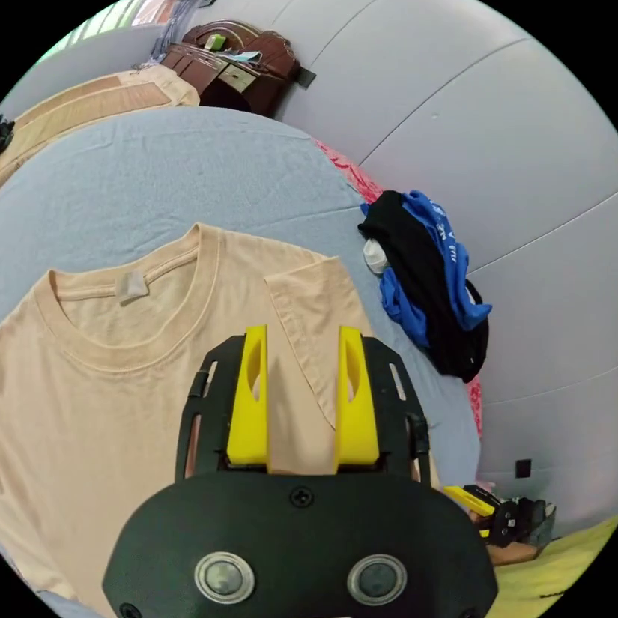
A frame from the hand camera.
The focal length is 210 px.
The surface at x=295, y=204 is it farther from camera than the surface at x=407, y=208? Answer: no
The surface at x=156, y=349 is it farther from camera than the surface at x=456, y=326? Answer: no
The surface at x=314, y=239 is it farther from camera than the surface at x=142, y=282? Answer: yes
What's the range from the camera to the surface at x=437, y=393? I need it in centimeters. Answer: 43.8 cm
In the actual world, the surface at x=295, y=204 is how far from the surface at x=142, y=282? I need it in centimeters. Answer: 32.0 cm
